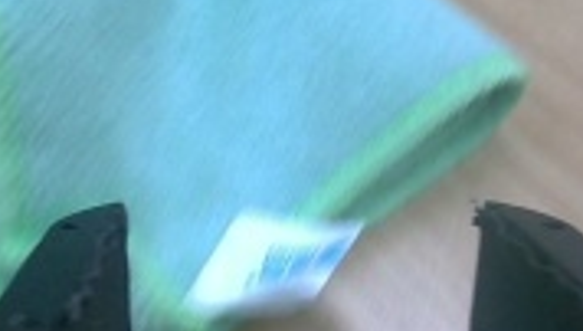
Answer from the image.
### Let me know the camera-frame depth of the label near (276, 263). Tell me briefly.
Roughly 136 mm from the viewpoint.

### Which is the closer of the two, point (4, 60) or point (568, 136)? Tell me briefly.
Point (4, 60) is nearer.

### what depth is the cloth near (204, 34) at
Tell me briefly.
Maybe 168 mm.

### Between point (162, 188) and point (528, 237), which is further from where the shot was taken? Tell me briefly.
Point (162, 188) sits farther back.

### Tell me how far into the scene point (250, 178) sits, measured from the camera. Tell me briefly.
I'd estimate 151 mm.

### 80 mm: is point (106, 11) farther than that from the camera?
Yes

